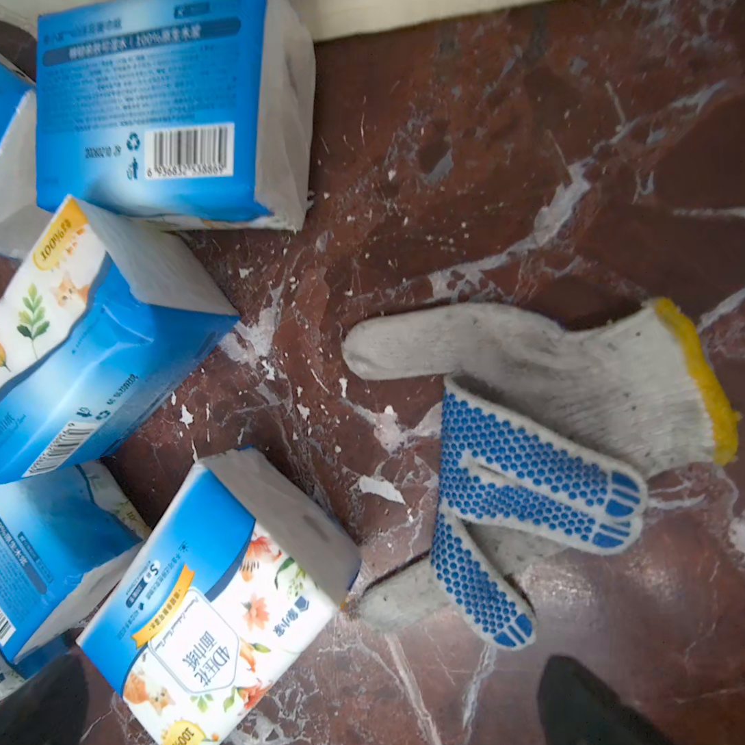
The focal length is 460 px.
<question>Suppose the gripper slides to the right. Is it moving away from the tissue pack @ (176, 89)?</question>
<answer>yes</answer>
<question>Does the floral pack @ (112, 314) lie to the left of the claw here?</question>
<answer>yes</answer>
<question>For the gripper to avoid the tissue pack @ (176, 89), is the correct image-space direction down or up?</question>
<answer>down</answer>
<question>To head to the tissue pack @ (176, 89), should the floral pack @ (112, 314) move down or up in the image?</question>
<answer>up</answer>
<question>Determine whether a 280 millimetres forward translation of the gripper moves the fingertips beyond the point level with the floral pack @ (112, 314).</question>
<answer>yes</answer>
